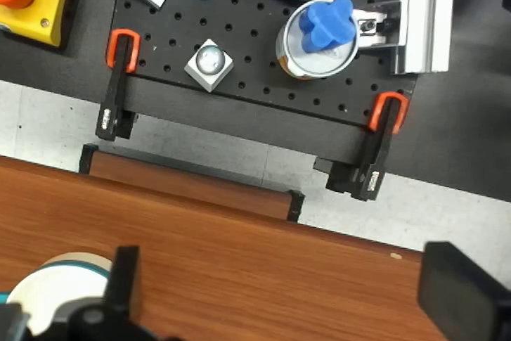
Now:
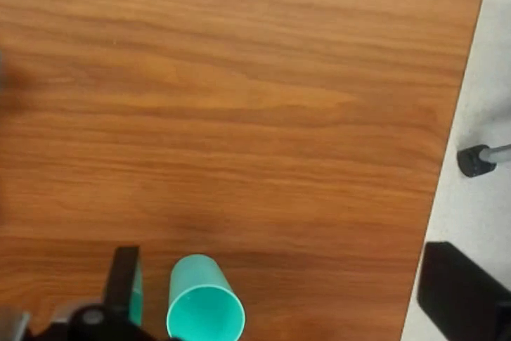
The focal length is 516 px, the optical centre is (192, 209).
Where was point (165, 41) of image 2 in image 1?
[257, 325]
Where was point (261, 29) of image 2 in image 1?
[321, 326]
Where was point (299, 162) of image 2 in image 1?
out of view
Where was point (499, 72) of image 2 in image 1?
out of view
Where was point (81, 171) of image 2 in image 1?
out of view
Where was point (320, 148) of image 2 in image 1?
out of view
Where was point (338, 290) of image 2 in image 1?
out of view
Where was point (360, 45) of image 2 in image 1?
out of view
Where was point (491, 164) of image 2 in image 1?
out of view
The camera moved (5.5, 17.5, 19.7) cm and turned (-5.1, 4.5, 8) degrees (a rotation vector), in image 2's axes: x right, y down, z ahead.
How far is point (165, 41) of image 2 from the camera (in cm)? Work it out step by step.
Match in image 1: (257, 325)
Lens distortion: small
Without the rotation = (257, 325) rotated by (5.1, -4.5, -8) degrees = (228, 270)
Parallax in y = 270 - 41 = 229 px
Pixels from centre = 270 - 209 = 61 px
Depth = (focal length * move down - pixels from centre * move ahead) / parallax = (516 * 17.5 - 61 * 19.7) / 229 = (9030 - 1201.7) / 229 = 7828.3 / 229 = 34.2 cm
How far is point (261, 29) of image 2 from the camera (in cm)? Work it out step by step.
Match in image 1: (321, 326)
Lens distortion: small
Without the rotation = (321, 326) rotated by (5.1, -4.5, -8) degrees = (289, 261)
Parallax in y = 261 - 29 = 232 px
Pixels from centre = 261 - 209 = 52 px
Depth = (focal length * move down - pixels from centre * move ahead) / parallax = (516 * 17.5 - 52 * 19.7) / 232 = (9030 - 1024.4) / 232 = 8005.6 / 232 = 34.5 cm
